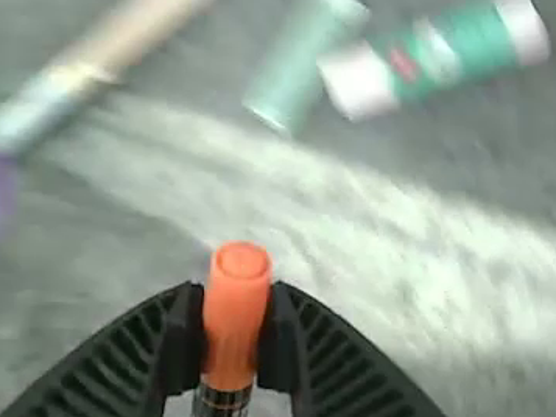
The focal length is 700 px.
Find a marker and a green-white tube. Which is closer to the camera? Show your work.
Marker: pixel (232, 316), depth ≈ 12.2 cm
Green-white tube: pixel (438, 53), depth ≈ 26.1 cm
Comparison: 12.2 < 26.1
Answer: marker
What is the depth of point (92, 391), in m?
0.098
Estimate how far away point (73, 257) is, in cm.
29.0
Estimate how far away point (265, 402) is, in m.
0.272
